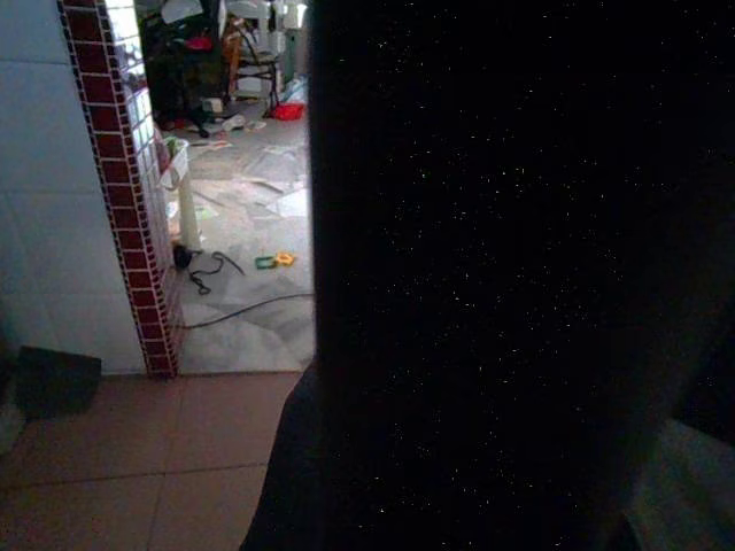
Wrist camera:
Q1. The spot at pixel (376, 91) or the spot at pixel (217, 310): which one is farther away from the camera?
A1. the spot at pixel (217, 310)

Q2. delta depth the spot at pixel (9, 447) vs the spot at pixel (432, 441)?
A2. 0.902 m

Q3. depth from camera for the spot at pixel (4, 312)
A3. 1.036 m

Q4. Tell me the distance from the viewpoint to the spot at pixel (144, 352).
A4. 1.128 m

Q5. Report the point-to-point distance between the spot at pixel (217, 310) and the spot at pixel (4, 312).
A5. 0.521 m

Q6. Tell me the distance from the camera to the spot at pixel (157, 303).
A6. 1.062 m

